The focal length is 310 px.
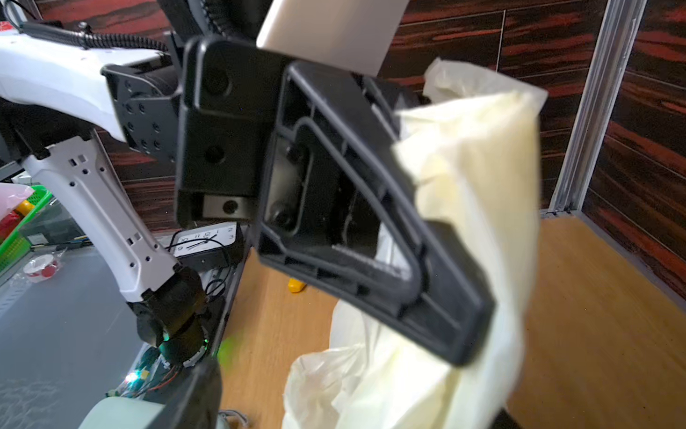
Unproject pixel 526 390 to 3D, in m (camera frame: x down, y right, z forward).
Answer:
(0.208, 0.232, 0.430)

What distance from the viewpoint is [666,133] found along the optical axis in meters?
0.51

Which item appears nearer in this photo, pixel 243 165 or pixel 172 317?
pixel 243 165

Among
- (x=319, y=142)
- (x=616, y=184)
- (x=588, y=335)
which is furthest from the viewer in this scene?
(x=616, y=184)

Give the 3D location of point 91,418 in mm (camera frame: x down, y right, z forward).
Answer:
(230, -304, 380)

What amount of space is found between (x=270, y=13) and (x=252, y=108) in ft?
0.10

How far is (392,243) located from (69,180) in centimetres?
40.5

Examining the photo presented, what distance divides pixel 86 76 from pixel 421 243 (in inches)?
10.84

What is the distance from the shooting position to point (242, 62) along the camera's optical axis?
0.302 feet

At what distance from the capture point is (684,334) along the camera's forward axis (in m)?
0.47

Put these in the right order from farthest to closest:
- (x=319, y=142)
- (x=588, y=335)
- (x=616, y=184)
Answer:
(x=616, y=184) > (x=588, y=335) > (x=319, y=142)

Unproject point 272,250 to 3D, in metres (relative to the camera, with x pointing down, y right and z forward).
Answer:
(0.011, -0.025, 0.109)

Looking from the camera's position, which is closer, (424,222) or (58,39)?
(424,222)

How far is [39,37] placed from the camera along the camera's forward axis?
0.807ft

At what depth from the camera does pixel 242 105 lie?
0.10 meters

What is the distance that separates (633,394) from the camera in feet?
1.37

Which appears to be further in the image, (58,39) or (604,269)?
(604,269)

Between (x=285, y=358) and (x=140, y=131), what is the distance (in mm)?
383

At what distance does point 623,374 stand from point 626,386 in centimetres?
1.6

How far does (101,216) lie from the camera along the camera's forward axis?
0.35m

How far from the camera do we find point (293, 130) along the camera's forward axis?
3.60 inches

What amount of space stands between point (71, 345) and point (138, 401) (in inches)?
9.55

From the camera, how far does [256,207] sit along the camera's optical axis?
124 mm
